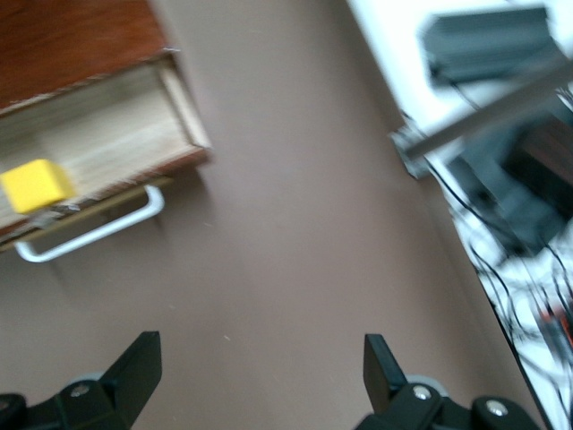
Operator: How far is the yellow block at (38, 184) beyond where the jaws currently end, along the gripper axis in meters? No need to be exact.
Robot: 0.24
Operator: Need to align with the yellow block at (38, 184): what's my horizontal and vertical correction in meters? No need to be exact. Positive means right and up.
Robot: -0.27, 0.07
